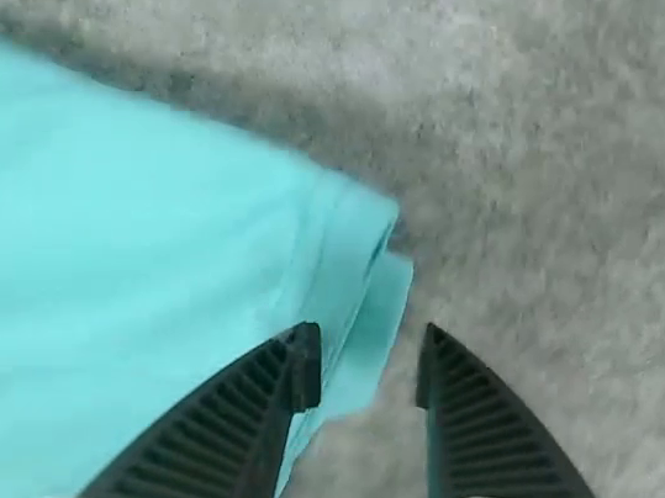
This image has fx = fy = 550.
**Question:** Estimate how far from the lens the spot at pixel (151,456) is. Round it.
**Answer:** Depth: 9 cm.

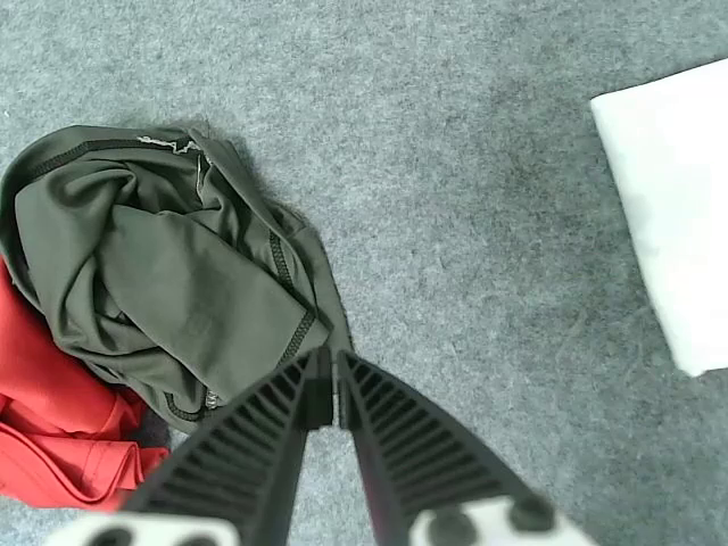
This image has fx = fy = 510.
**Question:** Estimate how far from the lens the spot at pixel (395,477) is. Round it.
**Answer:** Depth: 9 cm.

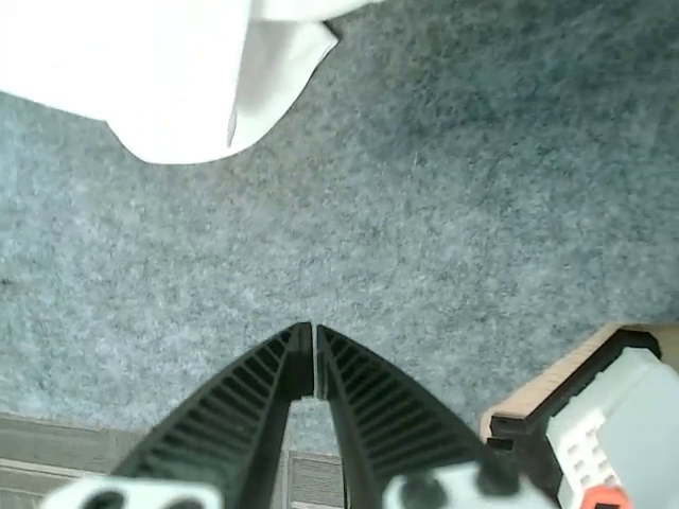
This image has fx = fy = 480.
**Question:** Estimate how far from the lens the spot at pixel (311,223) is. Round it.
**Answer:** Depth: 20 cm.

